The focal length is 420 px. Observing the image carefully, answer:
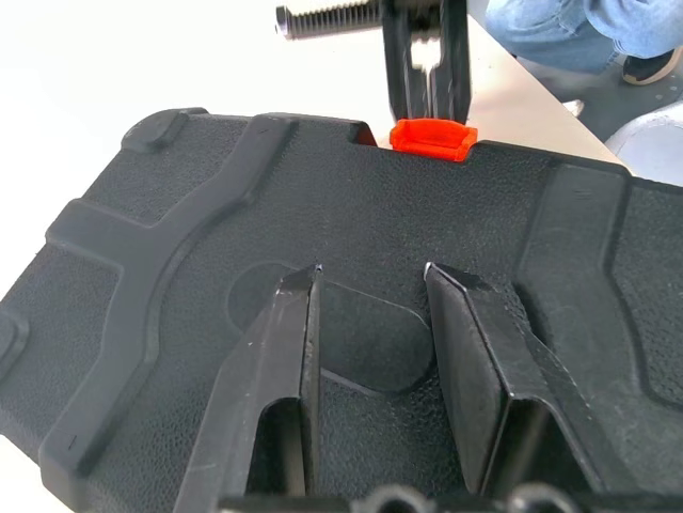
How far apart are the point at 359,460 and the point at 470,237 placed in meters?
0.063

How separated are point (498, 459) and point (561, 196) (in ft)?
0.258

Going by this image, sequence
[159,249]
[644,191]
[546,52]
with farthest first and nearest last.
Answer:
1. [546,52]
2. [159,249]
3. [644,191]

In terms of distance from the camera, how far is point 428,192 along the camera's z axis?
0.404 ft

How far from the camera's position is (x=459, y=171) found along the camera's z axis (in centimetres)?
12.5

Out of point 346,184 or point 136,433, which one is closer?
point 136,433

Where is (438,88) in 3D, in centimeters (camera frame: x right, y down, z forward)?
(3.4, -6.0, 14.8)

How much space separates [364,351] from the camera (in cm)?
10.4

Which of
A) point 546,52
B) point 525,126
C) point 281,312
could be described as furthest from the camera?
point 546,52

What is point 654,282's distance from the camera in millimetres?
100

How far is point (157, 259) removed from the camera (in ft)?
0.447

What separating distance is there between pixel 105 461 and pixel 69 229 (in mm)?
87

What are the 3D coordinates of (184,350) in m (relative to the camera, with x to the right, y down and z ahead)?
(-0.044, 0.026, 0.118)

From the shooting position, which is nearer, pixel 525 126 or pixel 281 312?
pixel 281 312

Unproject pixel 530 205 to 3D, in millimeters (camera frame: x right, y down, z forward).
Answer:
(52, -14, 115)

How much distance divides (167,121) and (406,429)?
5.81 inches

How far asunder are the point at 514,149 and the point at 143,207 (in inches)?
5.00

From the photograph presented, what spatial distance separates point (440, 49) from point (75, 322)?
0.154m

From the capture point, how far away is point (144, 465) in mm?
106

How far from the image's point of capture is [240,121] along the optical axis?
0.160 meters

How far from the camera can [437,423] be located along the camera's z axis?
0.091 metres

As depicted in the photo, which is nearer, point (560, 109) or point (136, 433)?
point (136, 433)

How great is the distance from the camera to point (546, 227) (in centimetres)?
11.2
